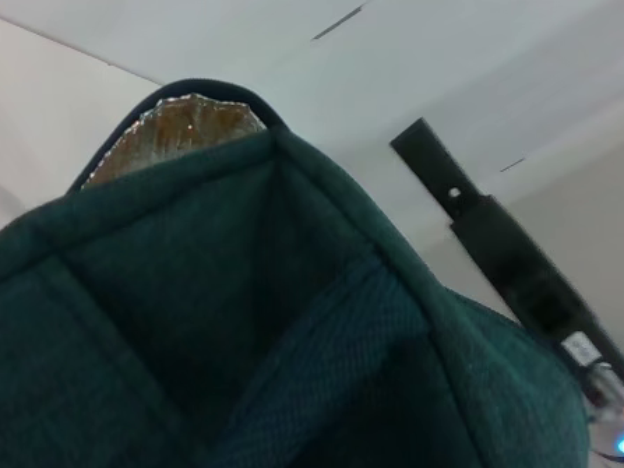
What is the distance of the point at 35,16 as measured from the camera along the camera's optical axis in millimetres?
483

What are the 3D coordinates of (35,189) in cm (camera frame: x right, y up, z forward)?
(-13.9, 2.3, 42.7)

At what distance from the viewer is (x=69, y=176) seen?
18.10 inches

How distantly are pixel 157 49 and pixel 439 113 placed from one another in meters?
0.42

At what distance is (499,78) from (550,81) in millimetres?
108

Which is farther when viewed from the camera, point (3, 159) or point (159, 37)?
point (159, 37)

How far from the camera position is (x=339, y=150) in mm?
895

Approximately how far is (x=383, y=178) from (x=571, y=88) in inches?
9.68

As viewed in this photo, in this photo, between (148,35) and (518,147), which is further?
(518,147)

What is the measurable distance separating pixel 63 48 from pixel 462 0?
1.049ft

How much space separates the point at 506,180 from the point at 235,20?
83.3 cm

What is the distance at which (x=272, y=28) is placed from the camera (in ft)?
1.97

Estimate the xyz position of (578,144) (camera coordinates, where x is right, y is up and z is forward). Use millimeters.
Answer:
(407, 137, 1307)

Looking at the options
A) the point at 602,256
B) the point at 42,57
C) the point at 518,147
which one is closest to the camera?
the point at 42,57

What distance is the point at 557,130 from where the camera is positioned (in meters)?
1.17

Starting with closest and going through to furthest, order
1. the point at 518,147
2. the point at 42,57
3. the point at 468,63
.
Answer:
the point at 42,57, the point at 468,63, the point at 518,147

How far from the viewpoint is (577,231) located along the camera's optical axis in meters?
1.47

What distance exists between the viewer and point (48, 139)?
0.46 meters

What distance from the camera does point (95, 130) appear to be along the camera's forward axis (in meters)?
0.51

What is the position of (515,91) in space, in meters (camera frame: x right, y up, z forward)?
(0.226, 0.158, 0.945)

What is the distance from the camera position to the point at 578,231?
146.8 centimetres

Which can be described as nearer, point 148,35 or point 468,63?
point 148,35

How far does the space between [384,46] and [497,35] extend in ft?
0.43
